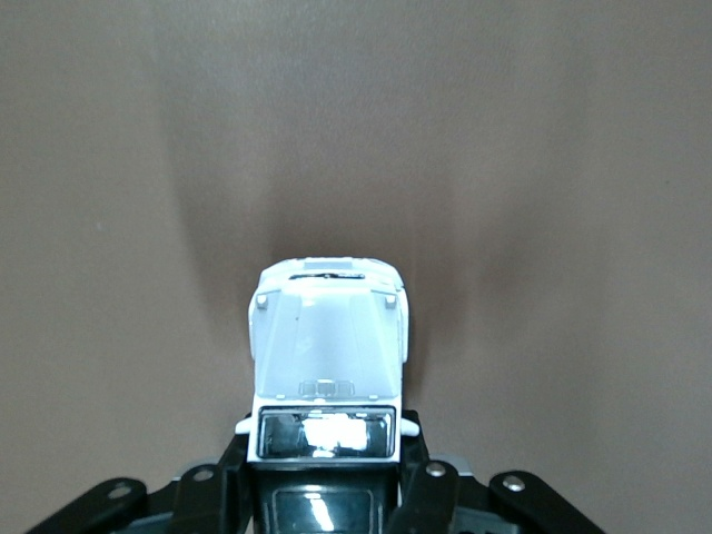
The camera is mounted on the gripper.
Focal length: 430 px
1. Measure the straight-line distance from pixel (649, 268) to pixel (180, 28). [cm] Round it. Number only.
18
2. what's the real distance pixel (179, 302) to pixel (437, 189)
[cm] Round it. Number only.
10
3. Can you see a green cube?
No.
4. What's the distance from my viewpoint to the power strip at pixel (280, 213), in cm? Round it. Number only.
Power strip not visible.
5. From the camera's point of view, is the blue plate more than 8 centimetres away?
Blue plate not found.
6. Do you have the jeep in sight?
Yes.
